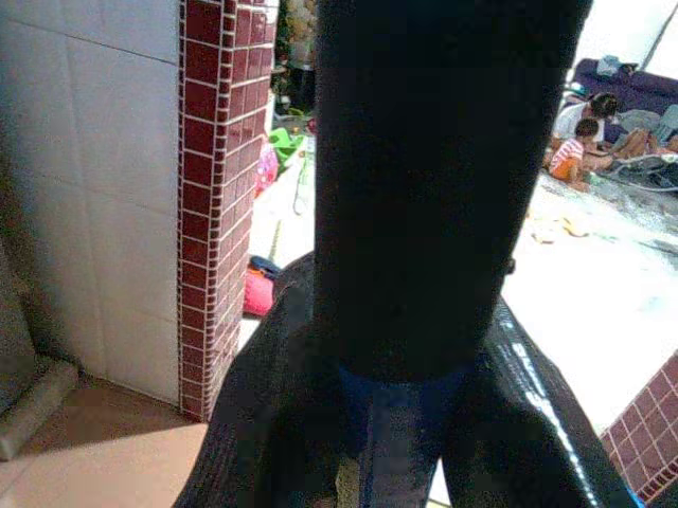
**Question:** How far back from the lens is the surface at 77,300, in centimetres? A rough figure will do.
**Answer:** ~84 cm

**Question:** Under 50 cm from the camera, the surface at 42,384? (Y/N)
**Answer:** N

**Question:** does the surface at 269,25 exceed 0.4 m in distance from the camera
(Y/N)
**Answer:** Y

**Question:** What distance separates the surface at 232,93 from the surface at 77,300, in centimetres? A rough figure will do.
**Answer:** ~55 cm

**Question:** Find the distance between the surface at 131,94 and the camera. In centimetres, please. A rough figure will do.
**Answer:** ~60 cm

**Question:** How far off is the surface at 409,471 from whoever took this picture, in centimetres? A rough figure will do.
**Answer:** ~7 cm

